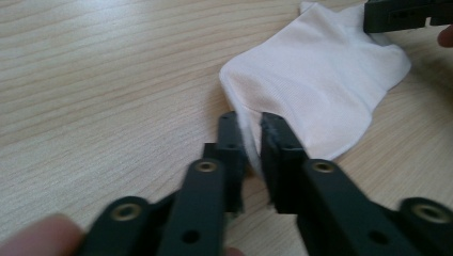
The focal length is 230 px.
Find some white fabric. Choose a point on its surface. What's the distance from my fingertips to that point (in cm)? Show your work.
Where the fingertips would meet: pixel (246, 143), depth ≈ 11.4 cm
White fabric: pixel (314, 84), depth ≈ 14.9 cm
Forward = object depth − fingertip depth = 14.9 − 11.4 = 3.5 cm
Right of the fingertips ≈ 4.7 cm
Down from the fingertips ≈ -3.5 cm
Distance = √(forward² + right² + down²) = √(3.5² + 4.7² + (-3.5)²) = 6.8 cm
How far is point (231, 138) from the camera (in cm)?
8.4
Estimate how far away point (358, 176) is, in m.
0.126
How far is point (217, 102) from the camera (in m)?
0.118
